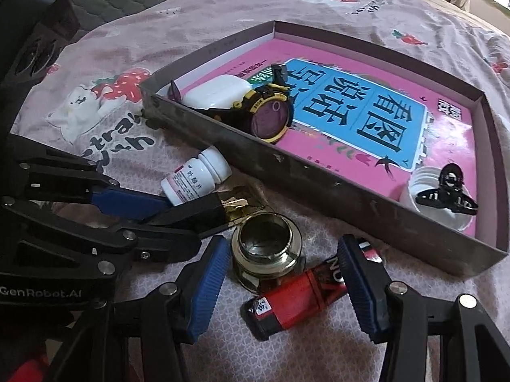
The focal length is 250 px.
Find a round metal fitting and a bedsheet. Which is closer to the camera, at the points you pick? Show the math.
Round metal fitting: at (268, 242), depth ~ 11.9 cm
Bedsheet: at (320, 368), depth ~ 9.6 cm
Comparison: 9.6 < 11.9
Answer: bedsheet
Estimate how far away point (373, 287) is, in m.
0.08
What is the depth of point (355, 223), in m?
0.14
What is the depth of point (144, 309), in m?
0.06
